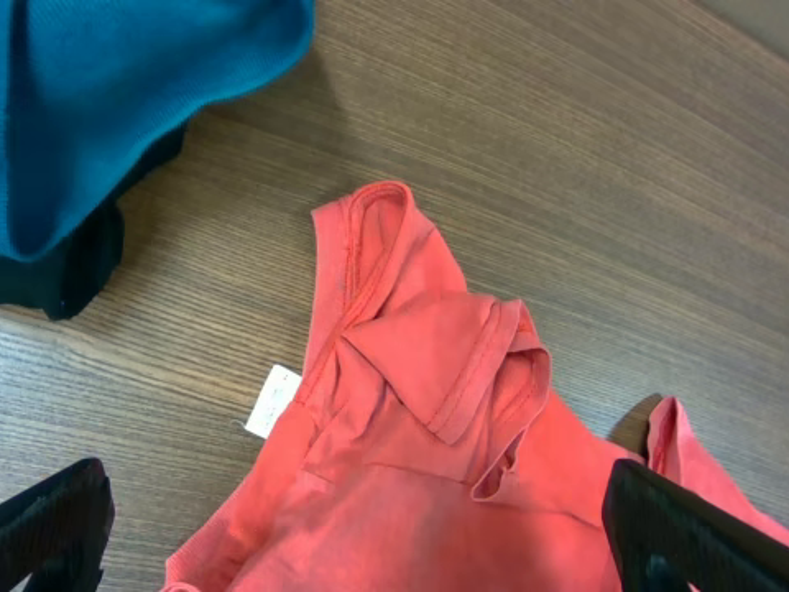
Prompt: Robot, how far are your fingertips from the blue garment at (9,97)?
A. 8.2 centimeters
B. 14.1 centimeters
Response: B

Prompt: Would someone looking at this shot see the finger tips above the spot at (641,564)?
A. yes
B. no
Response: A

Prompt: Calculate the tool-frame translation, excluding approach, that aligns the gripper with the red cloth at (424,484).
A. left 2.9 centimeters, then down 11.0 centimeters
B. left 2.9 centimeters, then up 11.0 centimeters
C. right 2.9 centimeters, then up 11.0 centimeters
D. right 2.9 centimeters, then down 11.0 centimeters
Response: D

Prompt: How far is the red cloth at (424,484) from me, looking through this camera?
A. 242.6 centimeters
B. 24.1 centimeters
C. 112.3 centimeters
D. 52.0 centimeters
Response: B

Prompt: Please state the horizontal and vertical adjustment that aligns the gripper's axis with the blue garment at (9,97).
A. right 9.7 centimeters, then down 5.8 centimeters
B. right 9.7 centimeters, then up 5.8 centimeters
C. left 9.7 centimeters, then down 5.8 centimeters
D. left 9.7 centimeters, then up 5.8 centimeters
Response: D

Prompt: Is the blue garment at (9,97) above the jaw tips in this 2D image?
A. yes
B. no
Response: A

